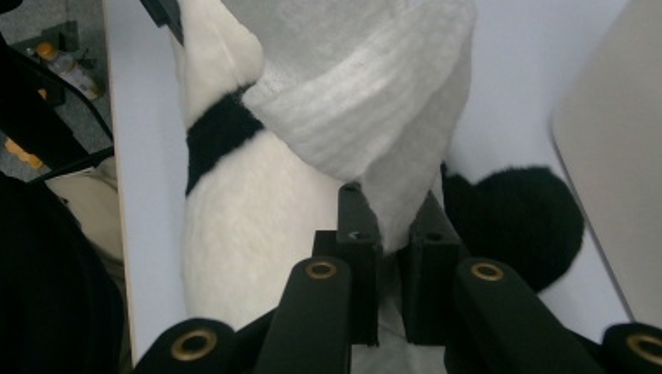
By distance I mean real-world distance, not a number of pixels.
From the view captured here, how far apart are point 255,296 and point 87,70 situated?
1.373 metres

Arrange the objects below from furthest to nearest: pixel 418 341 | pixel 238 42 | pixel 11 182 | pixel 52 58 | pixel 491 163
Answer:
pixel 52 58 → pixel 11 182 → pixel 491 163 → pixel 238 42 → pixel 418 341

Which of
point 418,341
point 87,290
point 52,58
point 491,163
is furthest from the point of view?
point 52,58

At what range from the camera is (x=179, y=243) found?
262 mm

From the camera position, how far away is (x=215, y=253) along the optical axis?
0.139 m

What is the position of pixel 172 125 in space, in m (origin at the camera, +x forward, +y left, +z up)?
(0.299, 0.124, 0.048)

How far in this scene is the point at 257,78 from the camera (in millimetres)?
145

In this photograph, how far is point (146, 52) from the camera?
0.330 m

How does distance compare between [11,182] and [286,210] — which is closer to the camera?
[286,210]

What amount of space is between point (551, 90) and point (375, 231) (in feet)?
0.860

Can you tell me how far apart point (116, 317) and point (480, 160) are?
338 millimetres

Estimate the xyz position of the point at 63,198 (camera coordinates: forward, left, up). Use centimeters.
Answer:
(38.2, 26.7, -1.1)

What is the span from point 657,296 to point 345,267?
20.6 centimetres

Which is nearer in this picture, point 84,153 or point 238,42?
point 238,42

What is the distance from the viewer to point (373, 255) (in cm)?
7.7

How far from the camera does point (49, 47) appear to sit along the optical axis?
3.308 ft

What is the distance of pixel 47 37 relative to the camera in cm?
126.9

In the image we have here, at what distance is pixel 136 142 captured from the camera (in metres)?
0.296

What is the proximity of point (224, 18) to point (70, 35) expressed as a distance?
1.495 meters

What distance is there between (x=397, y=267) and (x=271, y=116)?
0.159 feet

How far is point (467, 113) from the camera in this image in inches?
10.83

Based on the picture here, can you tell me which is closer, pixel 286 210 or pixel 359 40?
pixel 359 40

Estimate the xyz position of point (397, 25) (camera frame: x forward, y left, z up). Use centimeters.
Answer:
(8.4, -1.5, 3.7)
